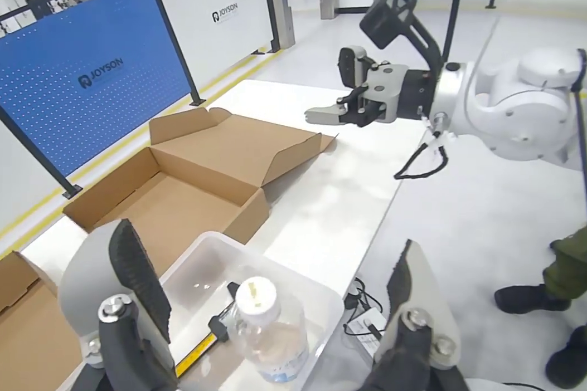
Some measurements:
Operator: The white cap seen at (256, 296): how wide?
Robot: About 2.8 cm.
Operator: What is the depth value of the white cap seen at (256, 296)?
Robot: 18.6 cm.
